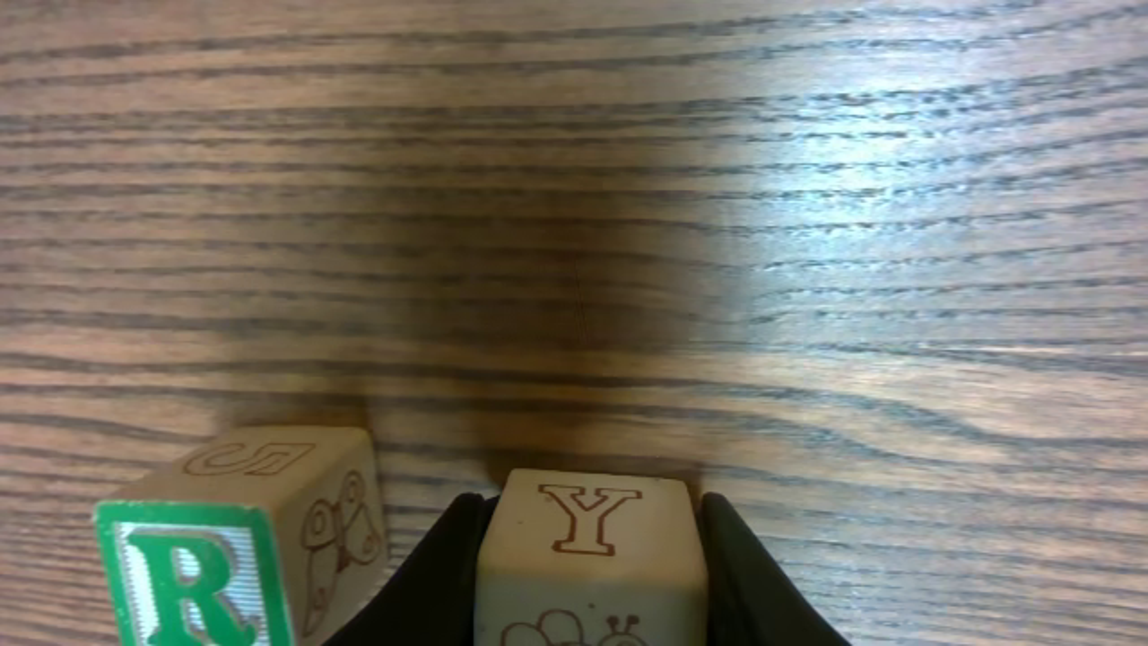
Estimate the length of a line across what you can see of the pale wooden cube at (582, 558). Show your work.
Actual span ≈ 3.0 cm
Edge pixels: (479, 558), (702, 558)
Span in pixels = 702 - 479 = 223 px
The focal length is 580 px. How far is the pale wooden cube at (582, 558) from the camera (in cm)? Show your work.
Distance from the camera = focal length · actual span / span in pixels = 580 · 3.0 / 223 = 7.8 cm
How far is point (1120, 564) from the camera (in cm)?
9.4
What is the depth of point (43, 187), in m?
0.11
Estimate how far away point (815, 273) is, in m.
0.09
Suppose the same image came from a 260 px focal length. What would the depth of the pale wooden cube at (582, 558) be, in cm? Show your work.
Distance from the camera = focal length · actual span / span in pixels = 260 · 3.0 / 223 = 3.5 cm
